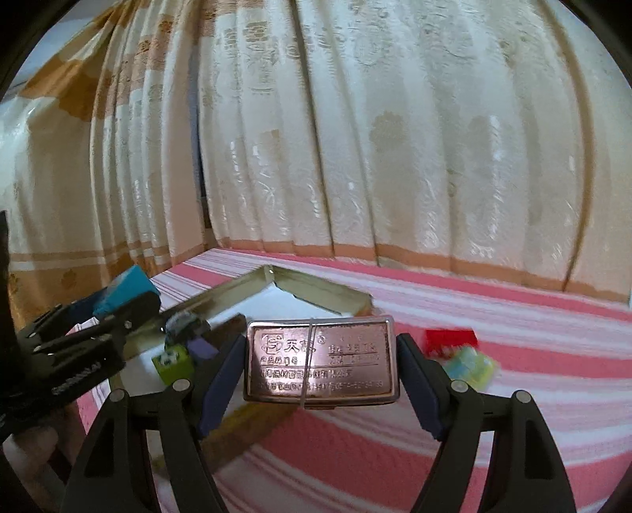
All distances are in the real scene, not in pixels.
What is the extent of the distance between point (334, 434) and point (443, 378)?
5.50 inches

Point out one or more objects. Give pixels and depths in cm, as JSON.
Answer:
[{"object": "pale green-blue brick", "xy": [472, 364], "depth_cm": 18.6}, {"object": "green brick", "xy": [173, 360], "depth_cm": 20.2}, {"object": "pink striped cloth", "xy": [513, 348], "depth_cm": 21.9}, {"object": "red brick", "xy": [450, 338], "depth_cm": 23.4}, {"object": "pink metal tin", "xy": [319, 359], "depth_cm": 10.4}, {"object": "tray", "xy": [323, 293], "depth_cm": 33.2}]

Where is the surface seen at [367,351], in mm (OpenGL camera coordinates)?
(22, -35, -103)

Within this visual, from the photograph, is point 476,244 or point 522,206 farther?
point 476,244

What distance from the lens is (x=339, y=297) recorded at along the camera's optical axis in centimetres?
31.5

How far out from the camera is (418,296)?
360 mm

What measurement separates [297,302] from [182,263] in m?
0.409

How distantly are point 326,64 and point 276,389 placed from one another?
487mm

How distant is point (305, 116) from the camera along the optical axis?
395 mm

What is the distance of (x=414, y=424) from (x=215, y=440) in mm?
159

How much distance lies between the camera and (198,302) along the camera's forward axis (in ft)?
0.994

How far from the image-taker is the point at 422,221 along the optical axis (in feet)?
1.324

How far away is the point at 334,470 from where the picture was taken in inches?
5.39

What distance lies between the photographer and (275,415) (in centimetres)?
17.3

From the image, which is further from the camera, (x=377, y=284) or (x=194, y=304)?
(x=377, y=284)

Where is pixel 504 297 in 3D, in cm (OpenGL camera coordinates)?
(31.4, -4.4, -32.1)

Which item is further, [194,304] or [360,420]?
[194,304]

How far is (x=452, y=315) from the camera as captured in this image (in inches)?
11.98
